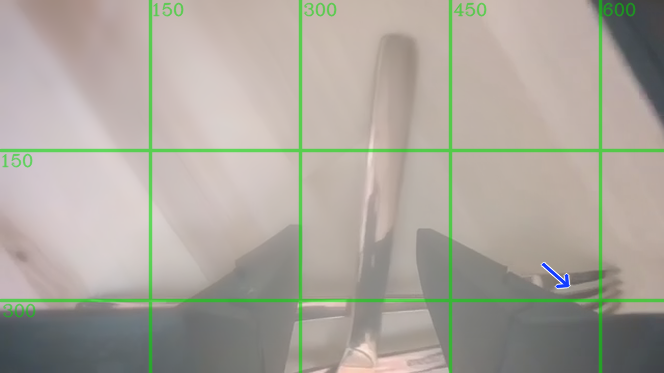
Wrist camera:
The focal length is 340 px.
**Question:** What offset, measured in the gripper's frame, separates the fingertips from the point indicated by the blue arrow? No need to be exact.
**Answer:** Right 8 centimetres; down 3 centimetres; forward 2 centimetres.

